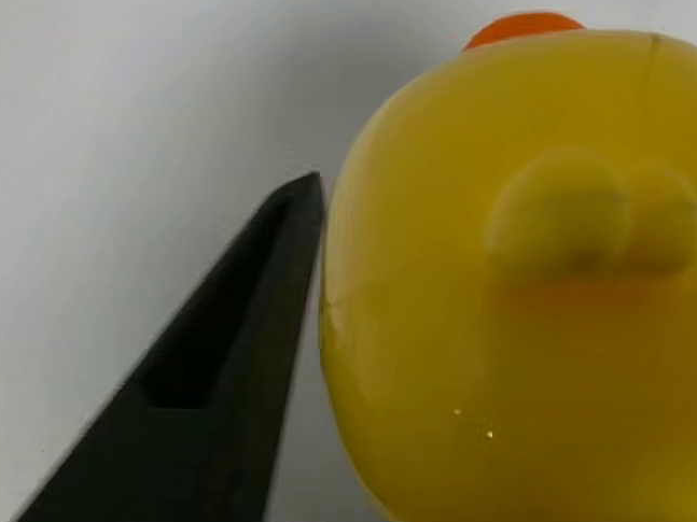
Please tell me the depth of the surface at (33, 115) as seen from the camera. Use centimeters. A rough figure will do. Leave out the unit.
20
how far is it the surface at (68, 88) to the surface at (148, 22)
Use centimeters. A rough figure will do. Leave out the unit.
3
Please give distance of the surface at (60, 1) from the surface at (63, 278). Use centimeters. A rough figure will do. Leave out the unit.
9
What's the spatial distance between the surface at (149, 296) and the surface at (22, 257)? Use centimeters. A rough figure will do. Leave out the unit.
4
